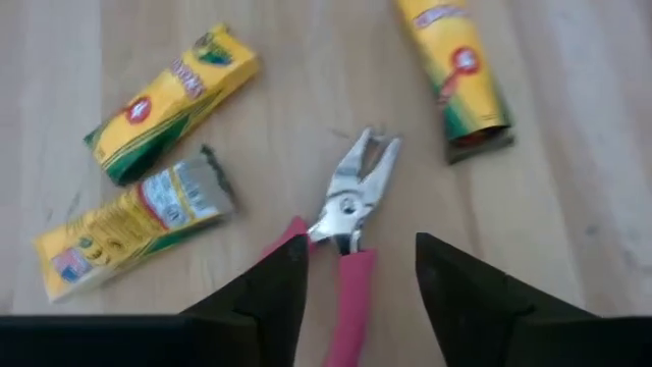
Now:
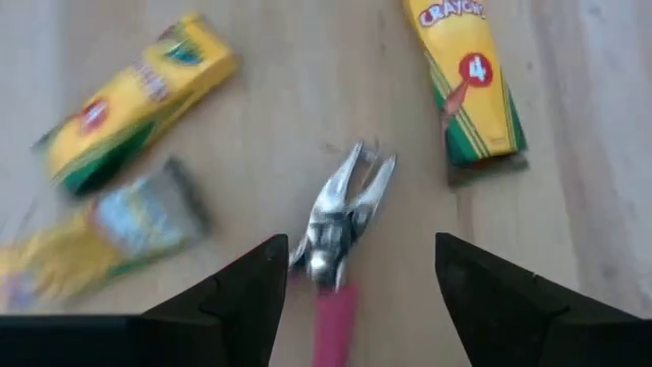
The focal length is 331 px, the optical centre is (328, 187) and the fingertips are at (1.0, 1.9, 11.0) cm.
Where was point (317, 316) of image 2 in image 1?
[338, 282]
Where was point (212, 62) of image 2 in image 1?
[239, 64]
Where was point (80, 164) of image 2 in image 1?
[125, 154]
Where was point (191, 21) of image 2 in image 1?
[220, 32]
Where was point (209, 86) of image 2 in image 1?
[236, 84]
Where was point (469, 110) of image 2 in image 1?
[460, 94]
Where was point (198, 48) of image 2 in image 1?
[227, 52]
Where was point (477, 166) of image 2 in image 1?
[470, 143]
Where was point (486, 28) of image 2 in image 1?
[473, 25]
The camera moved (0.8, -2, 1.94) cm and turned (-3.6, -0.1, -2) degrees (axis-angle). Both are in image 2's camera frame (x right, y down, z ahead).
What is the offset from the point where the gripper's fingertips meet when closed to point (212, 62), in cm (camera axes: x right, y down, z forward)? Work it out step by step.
Same point in image 1: (239, 64)
Lens distortion: small
With the camera's turn undone = (239, 64) rotated by (3.6, 0.1, 2) degrees = (242, 37)
Disparity in x = 242 − 212 = 30 px
Pixels from centre = 242 − 328 = -86 px
Depth = (focal length × move right − pixels from centre × move ahead) / disparity = (331 × 0.8 − (-86) × 1.94) / 30 = (264.8 − (-166.84)) / 30 = 431.64 / 30 = 14.4 cm
Right of the camera = (x − centre x) × depth / focal length = (212 − 328) × 14.4 / 331 = -5.0 cm
Down from the camera = (y − centre y) × depth / focal length = (62 − 187) × 14.4 / 331 = -5.4 cm
From the fingertips = (right, down, depth) − fingertips = (-5.0, -5.4, 14.4) − (1.0, 1.9, 11.0) = (-6.0, -7.3, 3.4) cm
Between the fingers? no
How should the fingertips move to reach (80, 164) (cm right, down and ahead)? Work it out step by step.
Same point in image 1: (125, 154)
Lens distortion: small
With the camera's turn undone = (125, 154) rotated by (3.6, 0.1, 2) degrees = (126, 126)
Disparity in x = 126 − 80 = 46 px
Pixels from centre = 126 − 328 = -202 px
Depth = (focal length × move right − pixels from centre × move ahead) / disparity = (331 × 0.8 − (-202) × 1.94) / 46 = (264.8 − (-391.88)) / 46 = 656.68 / 46 = 14.3 cm
Right of the camera ≈ -10.9 cm
Down from the camera ≈ -1.0 cm
From the fingertips = (right, down, depth) − fingertips = (-10.9, -1.0, 14.3) − (1.0, 1.9, 11.0) = (-11.9, -2.9, 3.3) cm
Between the fingers? no
